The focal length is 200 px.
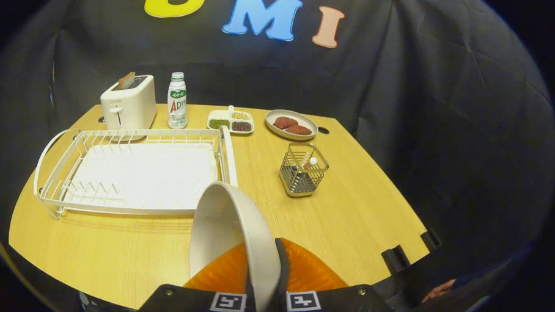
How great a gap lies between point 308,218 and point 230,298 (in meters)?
0.345

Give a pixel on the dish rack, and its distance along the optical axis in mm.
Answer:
(135, 170), 379 mm

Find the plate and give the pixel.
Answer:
(232,239)

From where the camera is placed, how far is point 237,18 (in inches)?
23.60

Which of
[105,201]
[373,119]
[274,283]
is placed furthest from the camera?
[373,119]

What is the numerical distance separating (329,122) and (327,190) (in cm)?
48.2

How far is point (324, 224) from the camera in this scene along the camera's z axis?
1.241 ft

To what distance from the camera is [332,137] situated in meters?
0.732

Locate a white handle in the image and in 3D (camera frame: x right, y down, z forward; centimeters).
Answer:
(229, 156), at (-7.7, 0.0, 31.6)

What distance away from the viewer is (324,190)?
470 millimetres

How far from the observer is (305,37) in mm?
735

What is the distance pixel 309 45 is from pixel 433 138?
733 millimetres

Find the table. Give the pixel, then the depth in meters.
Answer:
(116, 251), 0.219 meters

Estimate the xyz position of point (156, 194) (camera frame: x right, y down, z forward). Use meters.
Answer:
(-0.247, 0.089, 0.351)

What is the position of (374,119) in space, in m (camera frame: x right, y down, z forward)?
(0.540, -0.233, 1.010)

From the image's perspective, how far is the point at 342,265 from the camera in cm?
29.7

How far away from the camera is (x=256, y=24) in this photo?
0.640 meters

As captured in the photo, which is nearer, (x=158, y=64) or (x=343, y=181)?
(x=343, y=181)

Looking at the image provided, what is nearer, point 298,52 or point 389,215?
point 389,215

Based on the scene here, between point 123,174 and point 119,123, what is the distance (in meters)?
0.162

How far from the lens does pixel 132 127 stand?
42.3cm
